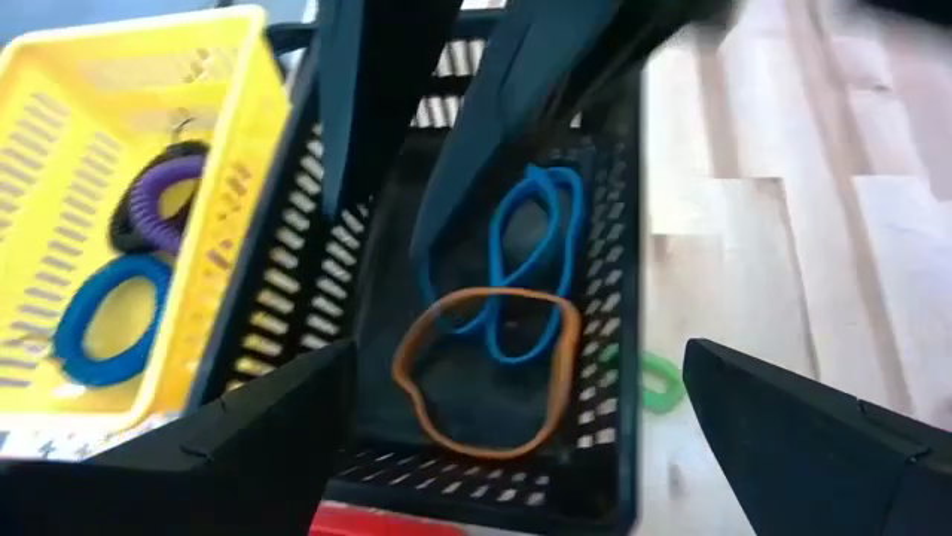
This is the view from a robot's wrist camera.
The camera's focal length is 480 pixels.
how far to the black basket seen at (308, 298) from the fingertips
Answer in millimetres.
The black basket seen at (308, 298) is 91 millimetres away.
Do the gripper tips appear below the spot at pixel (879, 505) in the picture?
No.
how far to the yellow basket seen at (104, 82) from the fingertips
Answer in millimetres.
The yellow basket seen at (104, 82) is 225 millimetres away.
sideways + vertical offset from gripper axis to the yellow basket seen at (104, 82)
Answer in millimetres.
The sideways and vertical offset from the gripper's axis to the yellow basket seen at (104, 82) is 175 millimetres to the left and 62 millimetres up.
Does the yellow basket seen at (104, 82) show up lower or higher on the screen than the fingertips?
In the picture, the yellow basket seen at (104, 82) appears higher than the fingertips.
